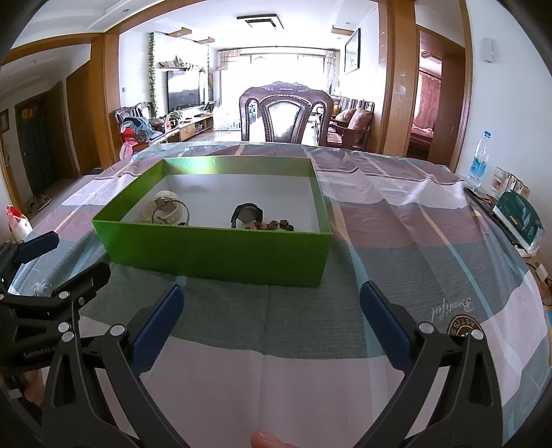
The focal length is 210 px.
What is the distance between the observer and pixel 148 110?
2884 millimetres

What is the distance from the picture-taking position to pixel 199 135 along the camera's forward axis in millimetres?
4124

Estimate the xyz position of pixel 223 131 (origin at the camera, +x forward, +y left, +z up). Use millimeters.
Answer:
(4321, 1120, 2065)

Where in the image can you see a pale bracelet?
[165, 210]

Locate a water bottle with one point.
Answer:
(480,160)

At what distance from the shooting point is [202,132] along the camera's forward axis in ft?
13.992

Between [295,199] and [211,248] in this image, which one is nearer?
[211,248]

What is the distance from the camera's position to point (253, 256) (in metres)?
0.197

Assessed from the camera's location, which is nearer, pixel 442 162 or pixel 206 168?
pixel 206 168

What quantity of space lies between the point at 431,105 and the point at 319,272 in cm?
598.3

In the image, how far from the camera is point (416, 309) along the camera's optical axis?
0.187m

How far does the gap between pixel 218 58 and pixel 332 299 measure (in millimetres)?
6389

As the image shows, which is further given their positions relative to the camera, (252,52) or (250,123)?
(252,52)

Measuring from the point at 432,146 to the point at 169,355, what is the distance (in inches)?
140.15

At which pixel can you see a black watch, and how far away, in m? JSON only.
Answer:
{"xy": [247, 215], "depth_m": 0.303}

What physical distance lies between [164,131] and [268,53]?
3.638 m

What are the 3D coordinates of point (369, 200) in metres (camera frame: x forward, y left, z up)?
(0.383, -0.186, 0.047)

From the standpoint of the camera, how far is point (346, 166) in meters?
0.530

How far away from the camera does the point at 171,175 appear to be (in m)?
0.368

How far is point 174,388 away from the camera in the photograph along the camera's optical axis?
12.2 cm
